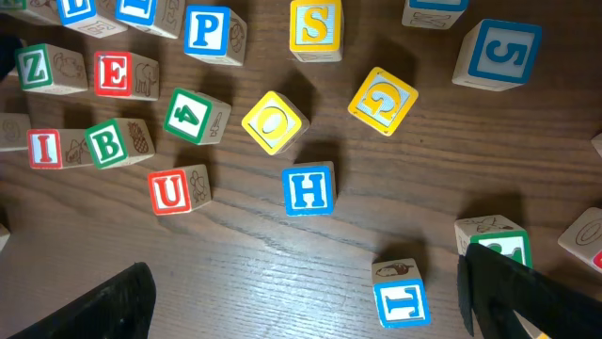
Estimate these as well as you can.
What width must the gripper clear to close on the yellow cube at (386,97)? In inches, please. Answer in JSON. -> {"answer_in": 1.2}
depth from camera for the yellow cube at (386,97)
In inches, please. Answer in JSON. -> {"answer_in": 6.9}
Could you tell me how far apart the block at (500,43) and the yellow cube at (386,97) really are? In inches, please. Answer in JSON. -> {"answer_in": 2.5}
